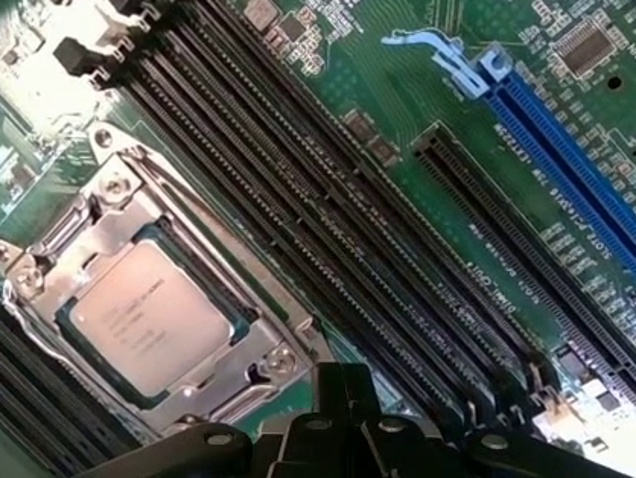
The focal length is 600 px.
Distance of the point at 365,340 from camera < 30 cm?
yes

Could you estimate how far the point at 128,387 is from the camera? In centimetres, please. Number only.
19.1

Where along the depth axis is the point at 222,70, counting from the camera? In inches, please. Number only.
6.0

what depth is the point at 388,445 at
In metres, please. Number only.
0.104

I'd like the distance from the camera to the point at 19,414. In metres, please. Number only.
0.209

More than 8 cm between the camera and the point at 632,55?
yes

